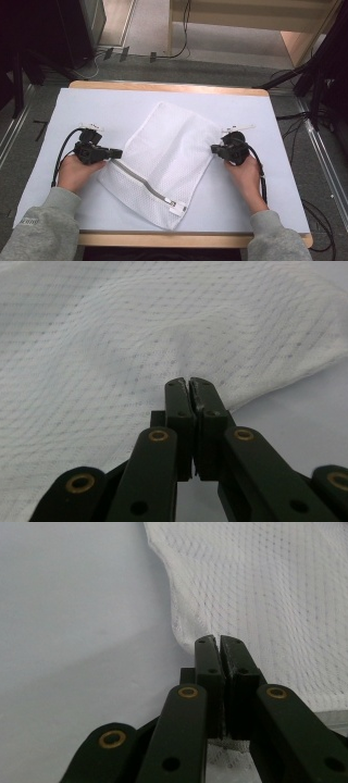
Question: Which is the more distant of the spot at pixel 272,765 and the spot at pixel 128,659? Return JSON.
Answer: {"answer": "spot at pixel 128,659"}

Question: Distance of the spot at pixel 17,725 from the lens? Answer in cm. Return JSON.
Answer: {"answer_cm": 10.2}

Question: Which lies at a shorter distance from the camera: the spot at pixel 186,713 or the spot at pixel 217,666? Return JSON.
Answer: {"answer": "spot at pixel 186,713"}

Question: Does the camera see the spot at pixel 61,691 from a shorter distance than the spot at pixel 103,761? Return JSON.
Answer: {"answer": false}

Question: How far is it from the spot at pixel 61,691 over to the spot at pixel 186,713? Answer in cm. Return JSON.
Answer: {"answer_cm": 7.1}

